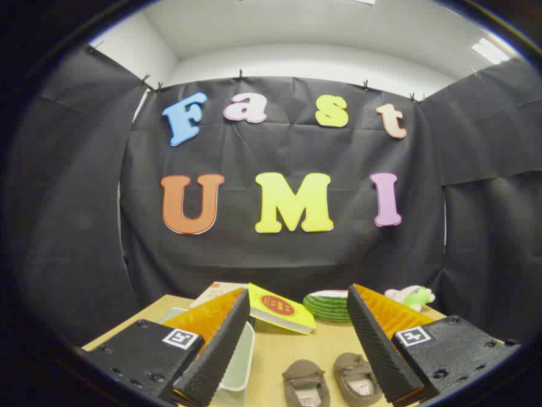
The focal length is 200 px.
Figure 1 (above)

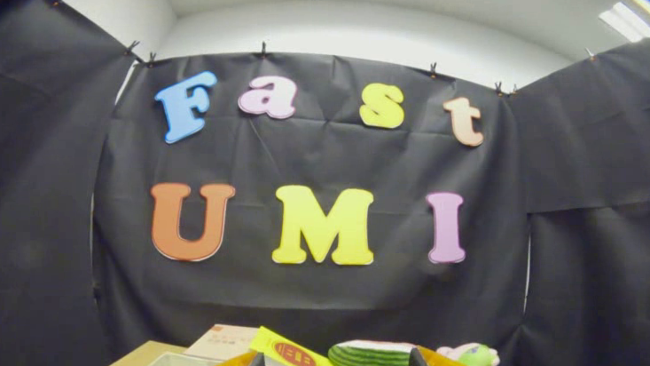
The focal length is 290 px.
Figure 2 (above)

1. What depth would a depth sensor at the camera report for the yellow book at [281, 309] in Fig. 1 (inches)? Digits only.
21.0
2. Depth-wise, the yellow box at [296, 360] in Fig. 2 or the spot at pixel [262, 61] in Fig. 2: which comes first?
yellow box at [296, 360] in Fig. 2
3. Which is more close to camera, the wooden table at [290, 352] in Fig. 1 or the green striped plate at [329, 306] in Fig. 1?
wooden table
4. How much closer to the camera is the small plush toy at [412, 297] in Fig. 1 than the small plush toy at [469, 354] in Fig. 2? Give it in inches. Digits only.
3.6
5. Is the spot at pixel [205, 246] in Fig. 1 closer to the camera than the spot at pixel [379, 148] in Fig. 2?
Yes.
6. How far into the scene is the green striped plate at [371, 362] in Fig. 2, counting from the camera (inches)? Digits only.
23.3
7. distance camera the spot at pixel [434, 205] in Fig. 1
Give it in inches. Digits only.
34.2
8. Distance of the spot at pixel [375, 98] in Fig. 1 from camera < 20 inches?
No.
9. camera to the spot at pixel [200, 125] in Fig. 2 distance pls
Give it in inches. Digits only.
41.3
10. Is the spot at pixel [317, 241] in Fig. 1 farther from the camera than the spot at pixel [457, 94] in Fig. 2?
No.
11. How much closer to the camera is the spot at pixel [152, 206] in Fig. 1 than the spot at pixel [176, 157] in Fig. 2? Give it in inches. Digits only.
5.5
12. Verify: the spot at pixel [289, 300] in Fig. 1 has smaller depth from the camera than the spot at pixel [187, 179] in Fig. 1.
Yes.
